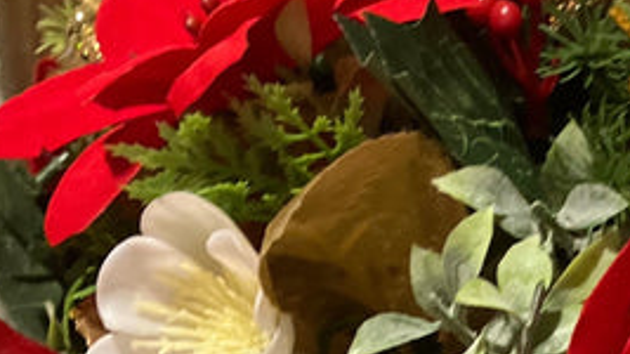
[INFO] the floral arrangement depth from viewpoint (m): 0.495
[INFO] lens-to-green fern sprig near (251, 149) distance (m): 0.516
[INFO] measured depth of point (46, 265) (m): 0.578
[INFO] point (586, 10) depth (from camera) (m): 0.513
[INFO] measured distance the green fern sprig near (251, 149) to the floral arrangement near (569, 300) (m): 0.082
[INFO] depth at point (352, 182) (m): 0.493
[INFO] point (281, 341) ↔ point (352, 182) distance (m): 0.037
